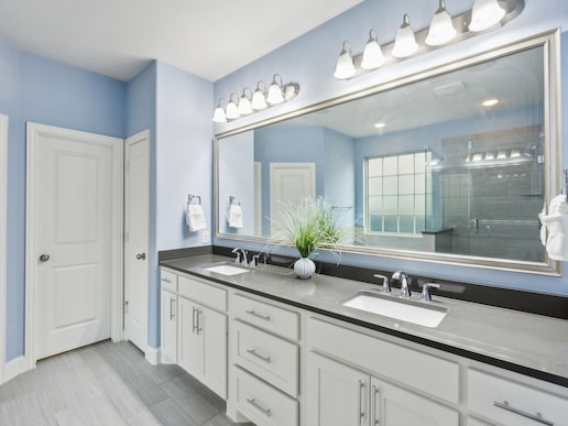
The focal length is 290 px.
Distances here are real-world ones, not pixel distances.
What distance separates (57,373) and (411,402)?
8.60 feet

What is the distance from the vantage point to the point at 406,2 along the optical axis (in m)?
1.58

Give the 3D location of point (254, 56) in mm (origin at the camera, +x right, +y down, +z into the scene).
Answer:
(-240, -1282, 2398)

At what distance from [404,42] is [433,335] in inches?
53.0

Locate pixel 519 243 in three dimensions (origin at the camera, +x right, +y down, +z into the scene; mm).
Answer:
(1011, 132, 1276)

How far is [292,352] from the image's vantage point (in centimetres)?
143

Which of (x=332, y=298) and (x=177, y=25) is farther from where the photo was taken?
(x=177, y=25)

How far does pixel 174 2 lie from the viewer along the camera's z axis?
178cm

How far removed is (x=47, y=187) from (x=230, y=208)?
1.55 metres

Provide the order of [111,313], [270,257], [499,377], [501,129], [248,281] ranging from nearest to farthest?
[499,377]
[501,129]
[248,281]
[270,257]
[111,313]

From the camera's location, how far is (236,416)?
177 centimetres

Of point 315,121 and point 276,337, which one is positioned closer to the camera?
point 276,337

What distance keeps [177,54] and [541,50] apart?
2.33 m

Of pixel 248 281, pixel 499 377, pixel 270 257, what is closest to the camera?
pixel 499 377

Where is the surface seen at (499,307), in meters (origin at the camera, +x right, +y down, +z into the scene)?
(0.94, 0.41, 1.29)

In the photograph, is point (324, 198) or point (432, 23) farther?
point (324, 198)

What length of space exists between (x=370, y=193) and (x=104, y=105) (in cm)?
262

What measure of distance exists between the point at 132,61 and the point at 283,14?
1.43m

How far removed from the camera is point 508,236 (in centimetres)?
130

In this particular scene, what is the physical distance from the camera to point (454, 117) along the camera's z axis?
1.46 m

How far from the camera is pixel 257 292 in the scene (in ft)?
5.25

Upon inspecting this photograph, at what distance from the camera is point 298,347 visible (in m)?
1.42

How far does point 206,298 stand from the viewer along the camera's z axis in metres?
1.95
